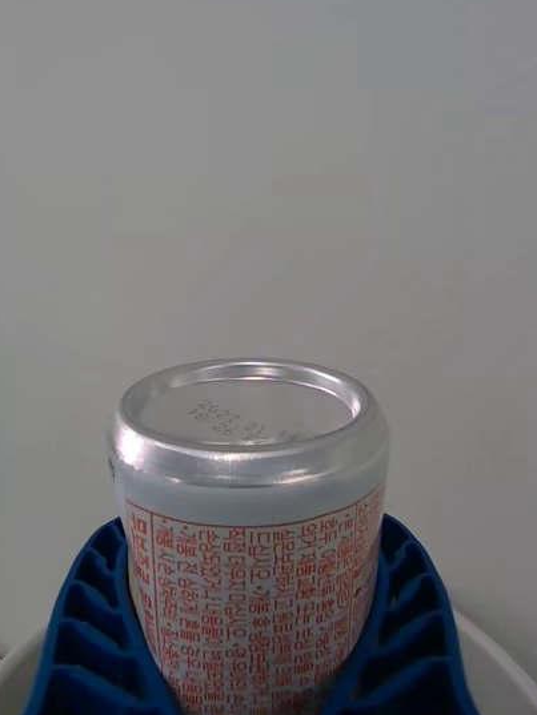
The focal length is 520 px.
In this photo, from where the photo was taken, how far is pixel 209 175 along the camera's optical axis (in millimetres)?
203

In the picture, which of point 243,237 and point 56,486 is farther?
point 56,486

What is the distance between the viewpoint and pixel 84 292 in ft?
0.82

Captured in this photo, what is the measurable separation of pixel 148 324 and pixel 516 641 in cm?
20.9

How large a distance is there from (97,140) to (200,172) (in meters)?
0.05

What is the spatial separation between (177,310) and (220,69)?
0.10 m

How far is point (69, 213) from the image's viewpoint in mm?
238

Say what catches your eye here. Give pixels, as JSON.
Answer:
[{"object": "speckled can", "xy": [252, 546]}]

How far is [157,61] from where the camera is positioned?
0.20 metres

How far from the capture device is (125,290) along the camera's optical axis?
9.45 inches

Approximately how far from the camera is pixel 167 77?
196mm

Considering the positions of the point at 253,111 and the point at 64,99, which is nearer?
the point at 253,111

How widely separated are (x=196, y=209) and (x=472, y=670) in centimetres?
20.8

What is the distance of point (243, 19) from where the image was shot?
0.587 feet

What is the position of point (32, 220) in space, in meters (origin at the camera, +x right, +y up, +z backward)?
(-0.115, 0.067, -0.249)

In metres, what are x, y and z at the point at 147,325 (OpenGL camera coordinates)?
(-0.057, 0.015, -0.242)

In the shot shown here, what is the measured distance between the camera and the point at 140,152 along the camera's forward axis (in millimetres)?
211

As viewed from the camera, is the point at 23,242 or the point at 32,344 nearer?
the point at 23,242
